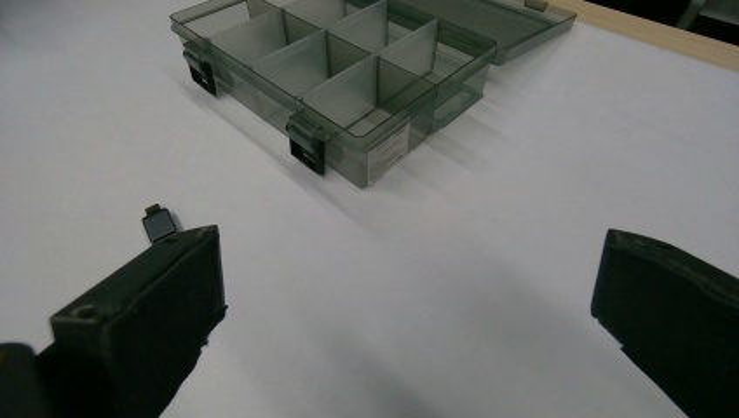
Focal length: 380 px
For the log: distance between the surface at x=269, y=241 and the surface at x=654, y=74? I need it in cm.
Roughly 31.0 cm.
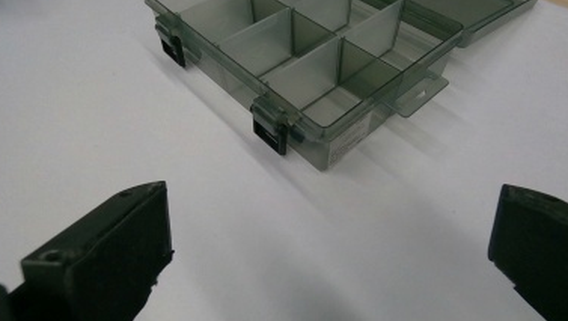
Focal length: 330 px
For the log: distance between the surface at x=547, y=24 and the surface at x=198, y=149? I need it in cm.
Roughly 30.3 cm.
